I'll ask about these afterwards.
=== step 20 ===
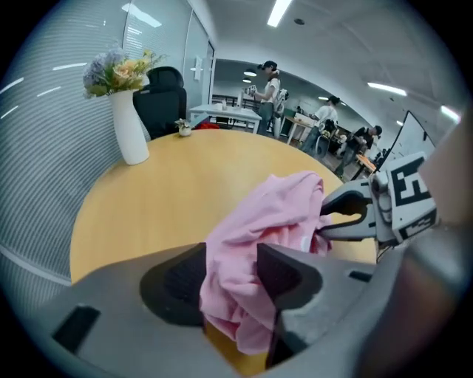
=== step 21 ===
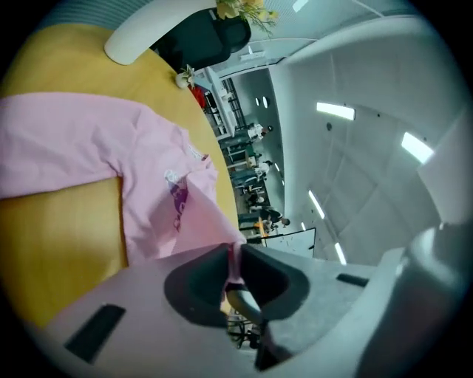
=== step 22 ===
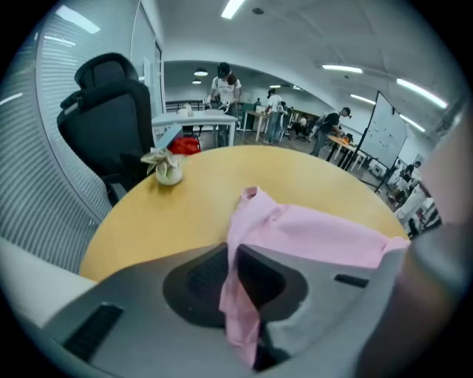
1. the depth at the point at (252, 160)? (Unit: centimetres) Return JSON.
{"answer_cm": 37.4}
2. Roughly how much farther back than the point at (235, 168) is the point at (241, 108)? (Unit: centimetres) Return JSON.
{"answer_cm": 288.2}
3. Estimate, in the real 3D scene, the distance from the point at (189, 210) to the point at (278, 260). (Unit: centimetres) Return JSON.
{"answer_cm": 17.1}
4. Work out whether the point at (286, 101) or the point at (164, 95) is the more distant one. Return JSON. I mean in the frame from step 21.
{"answer": "point at (286, 101)"}
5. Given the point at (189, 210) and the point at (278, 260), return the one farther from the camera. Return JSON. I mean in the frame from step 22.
{"answer": "point at (189, 210)"}
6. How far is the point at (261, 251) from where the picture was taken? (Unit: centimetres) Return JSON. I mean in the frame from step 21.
{"answer_cm": 8.6}
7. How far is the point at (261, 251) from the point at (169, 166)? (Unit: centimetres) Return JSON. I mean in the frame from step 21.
{"answer_cm": 25.4}
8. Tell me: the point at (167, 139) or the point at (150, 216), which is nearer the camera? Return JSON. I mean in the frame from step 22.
{"answer": "point at (150, 216)"}
